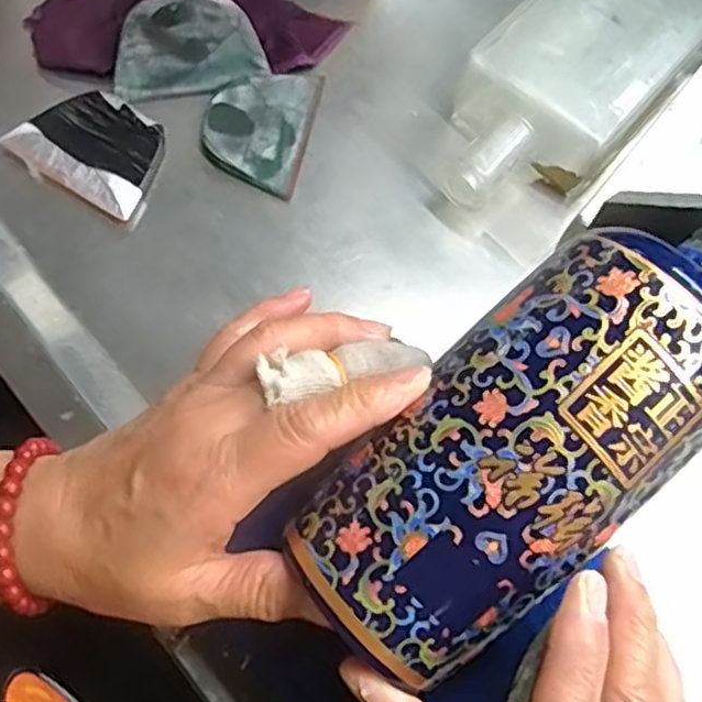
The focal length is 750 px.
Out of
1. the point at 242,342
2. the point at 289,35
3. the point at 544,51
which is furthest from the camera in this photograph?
the point at 289,35

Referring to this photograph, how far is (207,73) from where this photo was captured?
0.430 meters

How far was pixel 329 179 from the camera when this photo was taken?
0.415m

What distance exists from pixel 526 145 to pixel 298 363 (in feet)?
0.676

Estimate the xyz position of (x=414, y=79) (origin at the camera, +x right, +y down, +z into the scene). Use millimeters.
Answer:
(38, -164, 448)

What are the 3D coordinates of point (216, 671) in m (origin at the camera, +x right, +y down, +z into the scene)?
(-0.054, 0.129, 0.304)

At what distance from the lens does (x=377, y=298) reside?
0.388 metres

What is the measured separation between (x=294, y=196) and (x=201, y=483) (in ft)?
0.685

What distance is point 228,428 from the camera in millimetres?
252

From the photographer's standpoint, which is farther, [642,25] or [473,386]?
[642,25]

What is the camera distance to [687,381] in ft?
0.753

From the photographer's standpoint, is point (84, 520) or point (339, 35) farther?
point (339, 35)

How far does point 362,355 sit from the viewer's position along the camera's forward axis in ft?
0.897

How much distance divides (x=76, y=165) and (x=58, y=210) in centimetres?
2.7

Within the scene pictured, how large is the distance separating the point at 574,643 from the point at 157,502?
135 mm

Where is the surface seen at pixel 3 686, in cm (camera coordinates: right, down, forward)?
(-12.8, 12.4, 28.1)

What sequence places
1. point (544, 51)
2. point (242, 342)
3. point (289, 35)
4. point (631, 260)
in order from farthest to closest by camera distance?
point (289, 35) > point (544, 51) > point (242, 342) > point (631, 260)

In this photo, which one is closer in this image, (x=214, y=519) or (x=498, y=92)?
(x=214, y=519)

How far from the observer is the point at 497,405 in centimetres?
23.3

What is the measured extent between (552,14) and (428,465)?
0.291 meters

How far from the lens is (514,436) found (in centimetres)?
22.8

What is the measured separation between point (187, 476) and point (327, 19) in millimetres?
327

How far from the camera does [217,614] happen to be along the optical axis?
25.3 cm
